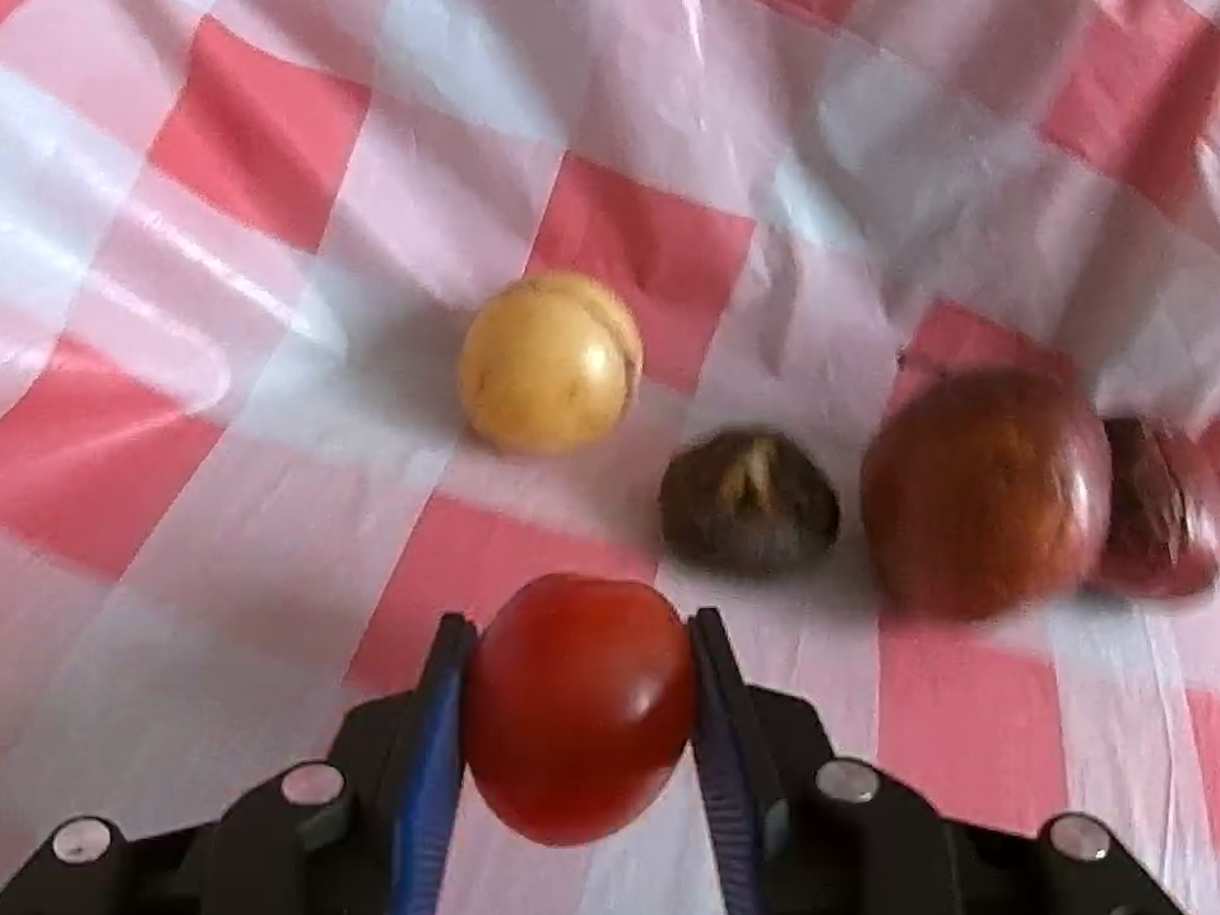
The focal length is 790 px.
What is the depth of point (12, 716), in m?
0.12
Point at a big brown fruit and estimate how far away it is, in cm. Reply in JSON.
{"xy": [984, 489], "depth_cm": 15.1}
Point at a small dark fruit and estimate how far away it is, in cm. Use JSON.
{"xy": [750, 500], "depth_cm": 17.3}
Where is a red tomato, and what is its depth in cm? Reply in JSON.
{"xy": [580, 707], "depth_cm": 9.8}
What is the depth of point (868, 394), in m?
0.22
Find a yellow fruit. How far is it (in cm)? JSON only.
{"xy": [550, 380], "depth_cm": 17.6}
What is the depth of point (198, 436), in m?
0.18
